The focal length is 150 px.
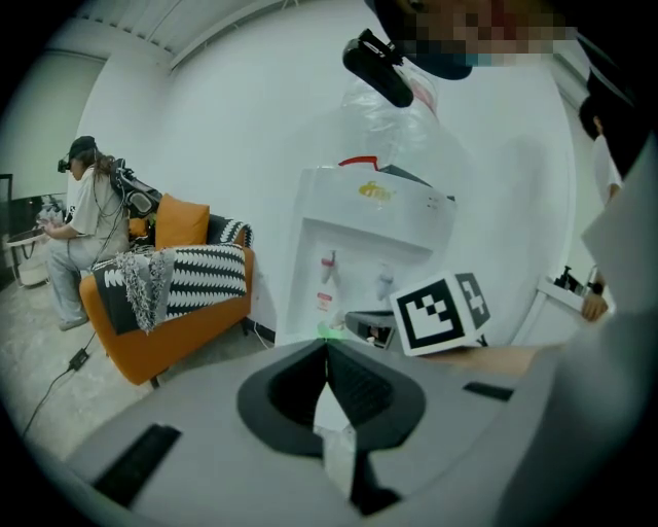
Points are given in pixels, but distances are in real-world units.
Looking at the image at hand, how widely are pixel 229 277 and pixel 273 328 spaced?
42.3 centimetres

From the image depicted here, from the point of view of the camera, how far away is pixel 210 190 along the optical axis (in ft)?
2.535

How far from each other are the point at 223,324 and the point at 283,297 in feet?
1.789

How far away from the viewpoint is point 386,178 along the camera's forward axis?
0.749 feet

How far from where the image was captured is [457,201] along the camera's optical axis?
44.4cm

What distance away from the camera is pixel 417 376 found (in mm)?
49

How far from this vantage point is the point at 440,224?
0.222 meters

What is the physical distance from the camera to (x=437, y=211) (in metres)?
0.219

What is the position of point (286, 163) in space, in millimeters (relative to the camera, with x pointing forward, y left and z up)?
(611, 187, 451)

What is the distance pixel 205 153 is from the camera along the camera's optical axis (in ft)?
2.433

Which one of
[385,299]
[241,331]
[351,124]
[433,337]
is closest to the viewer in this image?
[433,337]

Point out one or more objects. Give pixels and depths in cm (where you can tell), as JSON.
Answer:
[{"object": "cup", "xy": [331, 331]}, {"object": "sofa", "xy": [154, 327]}, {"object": "dispenser", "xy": [370, 257], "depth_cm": 29.4}]

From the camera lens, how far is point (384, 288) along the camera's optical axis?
253 mm

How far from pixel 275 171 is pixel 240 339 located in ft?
3.100

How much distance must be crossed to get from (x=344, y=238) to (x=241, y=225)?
2.105 feet

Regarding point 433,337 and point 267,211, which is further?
point 267,211

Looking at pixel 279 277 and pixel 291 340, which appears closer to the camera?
pixel 291 340

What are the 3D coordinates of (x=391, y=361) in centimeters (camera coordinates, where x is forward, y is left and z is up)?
(6.3, -3.0, -4.7)
